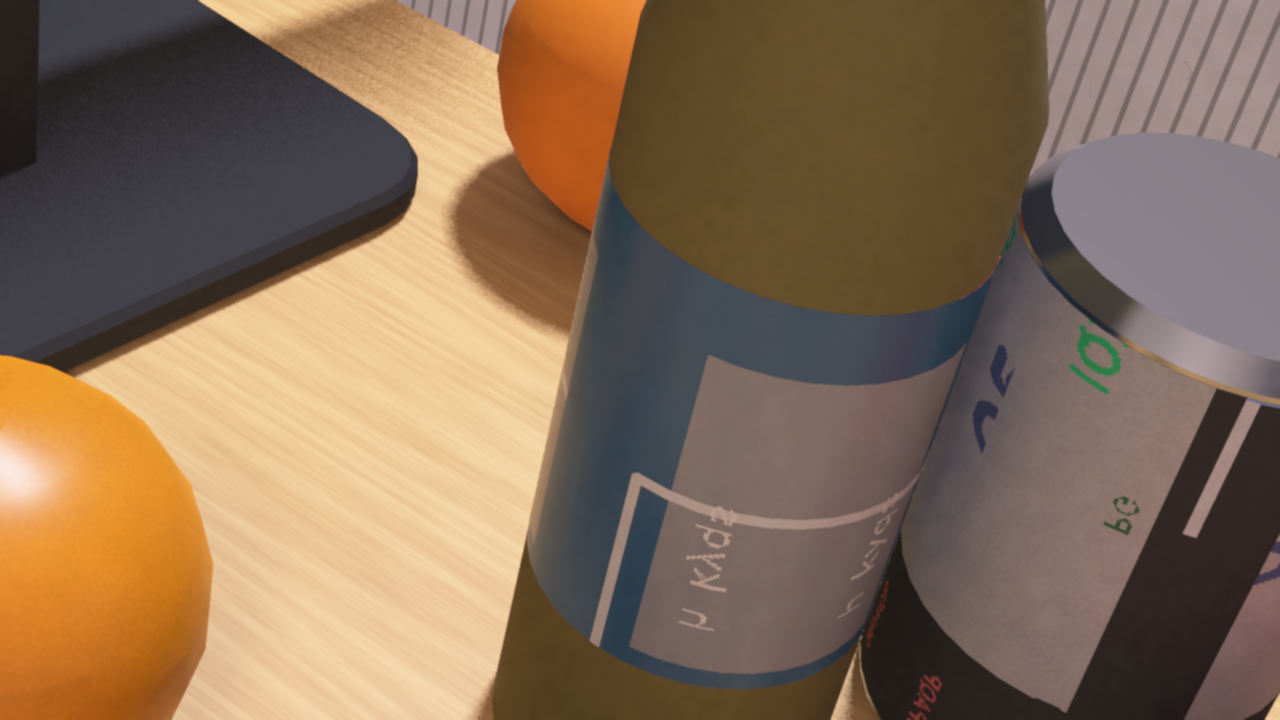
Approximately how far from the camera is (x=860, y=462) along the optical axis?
0.988 feet

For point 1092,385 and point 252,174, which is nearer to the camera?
point 1092,385

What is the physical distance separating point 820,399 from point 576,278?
0.19 m

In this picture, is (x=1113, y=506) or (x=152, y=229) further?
(x=152, y=229)

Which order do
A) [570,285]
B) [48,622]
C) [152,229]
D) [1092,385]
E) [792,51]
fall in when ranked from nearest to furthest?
[792,51] → [48,622] → [1092,385] → [152,229] → [570,285]

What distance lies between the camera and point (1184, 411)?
1.009 ft

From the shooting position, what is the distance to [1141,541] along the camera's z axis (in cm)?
32.2

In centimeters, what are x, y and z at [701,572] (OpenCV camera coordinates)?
(0.9, 3.2, 31.1)

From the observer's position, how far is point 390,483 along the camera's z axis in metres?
0.41

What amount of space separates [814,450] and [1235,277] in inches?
3.01

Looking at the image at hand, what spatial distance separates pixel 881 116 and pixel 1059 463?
3.29 inches

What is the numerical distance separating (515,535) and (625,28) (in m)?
0.12

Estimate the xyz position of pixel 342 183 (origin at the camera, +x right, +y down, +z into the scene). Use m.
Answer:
(-0.069, -0.041, 0.474)

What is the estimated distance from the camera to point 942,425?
35.7 cm

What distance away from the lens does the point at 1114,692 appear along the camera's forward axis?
0.34m

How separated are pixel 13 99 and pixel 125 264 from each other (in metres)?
0.04

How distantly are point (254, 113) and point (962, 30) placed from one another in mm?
263

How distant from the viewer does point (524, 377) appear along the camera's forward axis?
0.45 metres

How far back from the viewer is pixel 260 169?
1.547ft

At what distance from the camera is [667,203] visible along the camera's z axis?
28.3 centimetres

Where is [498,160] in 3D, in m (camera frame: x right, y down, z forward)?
(-0.036, -0.050, 0.514)

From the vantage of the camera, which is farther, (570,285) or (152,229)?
(570,285)

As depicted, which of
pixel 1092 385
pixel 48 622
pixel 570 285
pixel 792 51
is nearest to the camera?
pixel 792 51
